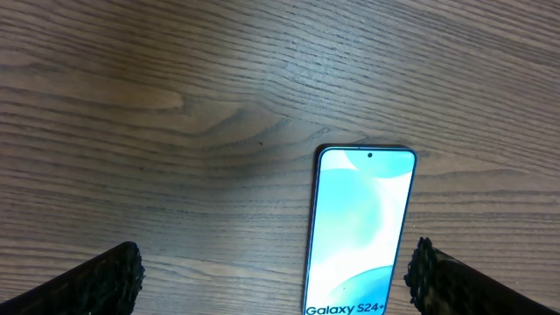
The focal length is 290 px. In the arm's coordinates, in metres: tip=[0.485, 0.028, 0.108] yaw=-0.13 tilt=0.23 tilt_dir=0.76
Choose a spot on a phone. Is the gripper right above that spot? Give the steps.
Phone: pixel (364, 173)
Where the gripper would land: (256, 162)
Offset right in the picture ≈ 0.078 m
Offset up in the picture ≈ -0.008 m
Picture right, in the arm's axes = (cos(yaw), sin(yaw)) = (cos(-0.13), sin(-0.13)) = (0.992, -0.130)
Picture up, in the arm's axes = (-sin(yaw), cos(yaw)) = (0.130, 0.992)
Move = offset right × picture right + offset up × picture up = 0.078 × (0.992, -0.130) + (-0.008) × (0.130, 0.992) = (0.076, -0.018) m
Goal = tip + move = (0.485, 0.028) + (0.076, -0.018) = (0.561, 0.010) m
Distance to move = √(0.076² + (-0.018)²) = 0.078 m
Lined up (within 0.02 m)? 0.078 ≥ 0.02, so no
